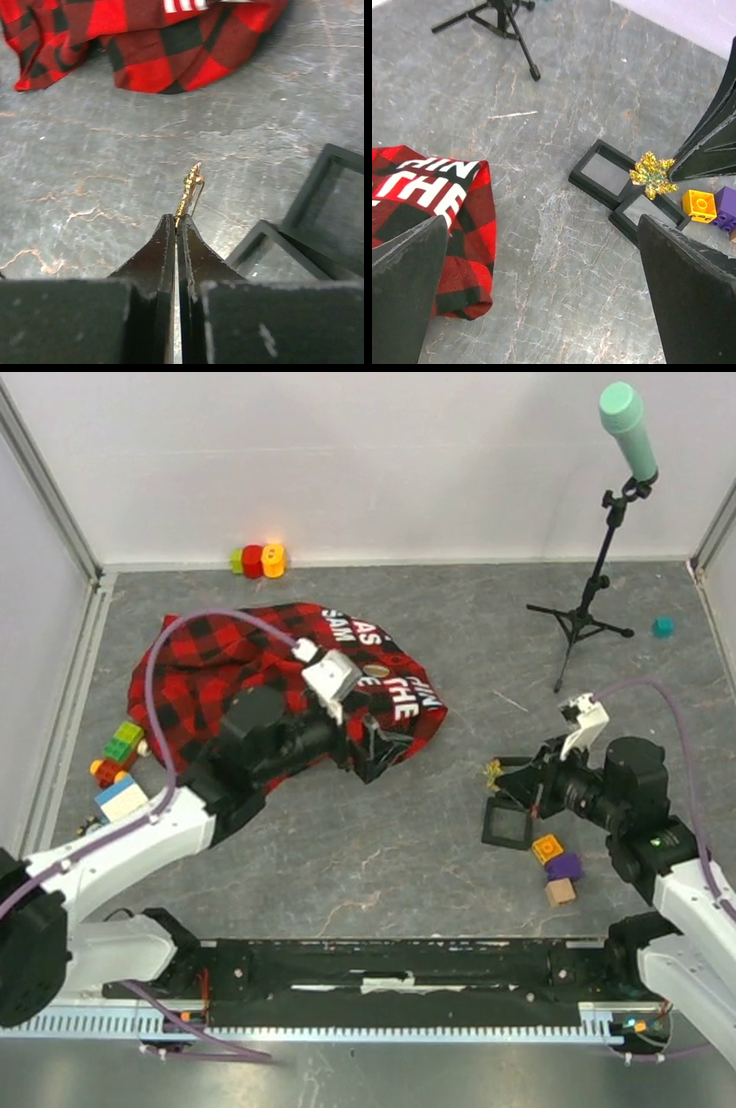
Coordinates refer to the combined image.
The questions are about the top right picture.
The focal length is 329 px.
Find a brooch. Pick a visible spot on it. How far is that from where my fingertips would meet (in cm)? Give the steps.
Where the fingertips would meet: at (542, 224), depth ≈ 14.9 cm
Brooch: at (653, 175), depth ≈ 28.5 cm
Forward = object depth − fingertip depth = 28.5 − 14.9 = 13.6 cm
Right of the fingertips ≈ 9.5 cm
Down from the fingertips ≈ -2.5 cm
Straight-line distance = √(forward² + right² + down²) = √(13.6² + 9.5² + (-2.5)²) = 16.8 cm
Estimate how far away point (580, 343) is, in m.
0.315
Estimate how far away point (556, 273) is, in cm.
34.8
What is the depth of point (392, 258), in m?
0.096
